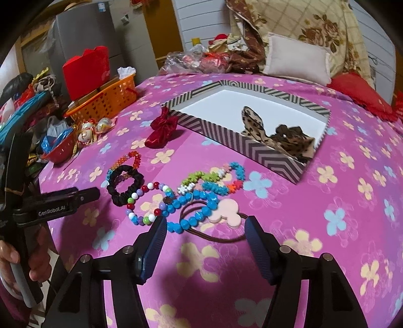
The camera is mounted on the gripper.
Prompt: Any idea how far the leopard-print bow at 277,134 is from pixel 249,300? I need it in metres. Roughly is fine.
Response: Close to 0.23m.

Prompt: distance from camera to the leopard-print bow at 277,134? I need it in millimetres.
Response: 222mm.

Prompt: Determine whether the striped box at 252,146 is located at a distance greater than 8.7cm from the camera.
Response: Yes.

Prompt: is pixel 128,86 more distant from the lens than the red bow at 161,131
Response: Yes.

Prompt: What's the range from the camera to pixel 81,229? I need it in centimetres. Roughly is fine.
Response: The depth is 18cm.

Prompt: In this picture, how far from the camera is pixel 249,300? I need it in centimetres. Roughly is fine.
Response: 11cm from the camera.

